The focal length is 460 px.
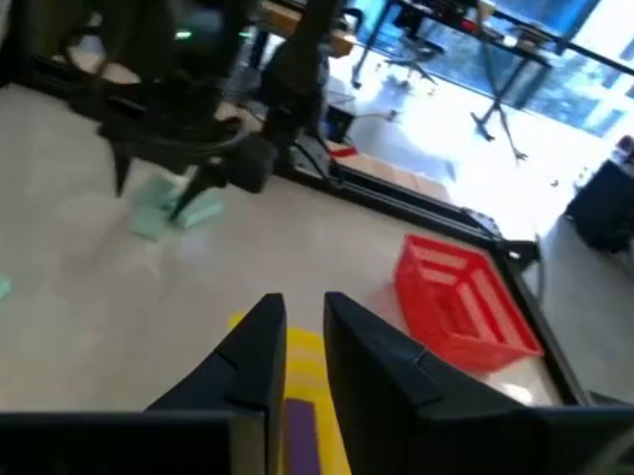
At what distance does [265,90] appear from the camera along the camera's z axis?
568mm

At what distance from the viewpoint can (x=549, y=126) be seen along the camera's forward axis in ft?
14.510

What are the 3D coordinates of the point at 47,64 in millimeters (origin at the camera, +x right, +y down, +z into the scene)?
(-367, -236, 593)

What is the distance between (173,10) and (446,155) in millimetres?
3366

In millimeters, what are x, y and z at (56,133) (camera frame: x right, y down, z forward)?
(-307, -122, 513)

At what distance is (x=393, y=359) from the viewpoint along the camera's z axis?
0.075 m

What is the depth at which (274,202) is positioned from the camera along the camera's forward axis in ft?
1.934

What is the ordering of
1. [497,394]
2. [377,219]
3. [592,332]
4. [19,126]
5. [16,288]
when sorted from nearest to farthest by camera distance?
[497,394], [16,288], [19,126], [377,219], [592,332]

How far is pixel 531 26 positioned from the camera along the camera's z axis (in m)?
4.019

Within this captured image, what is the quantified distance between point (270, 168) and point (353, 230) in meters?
0.232

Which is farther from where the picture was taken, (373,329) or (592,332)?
(592,332)

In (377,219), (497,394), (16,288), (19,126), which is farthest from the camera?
(377,219)

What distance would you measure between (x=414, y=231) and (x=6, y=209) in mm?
504

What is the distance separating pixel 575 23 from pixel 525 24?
373 millimetres

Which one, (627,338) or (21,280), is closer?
(21,280)

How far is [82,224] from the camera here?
0.423 meters

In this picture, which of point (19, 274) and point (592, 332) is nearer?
point (19, 274)

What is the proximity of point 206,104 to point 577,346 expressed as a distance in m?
2.407

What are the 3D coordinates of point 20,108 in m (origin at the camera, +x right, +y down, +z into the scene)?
(-0.359, -0.157, 0.524)

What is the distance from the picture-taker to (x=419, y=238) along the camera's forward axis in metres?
0.547

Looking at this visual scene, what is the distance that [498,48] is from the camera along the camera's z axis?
4135 millimetres

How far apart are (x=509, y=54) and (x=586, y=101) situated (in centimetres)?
80.0

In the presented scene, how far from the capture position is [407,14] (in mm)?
3990
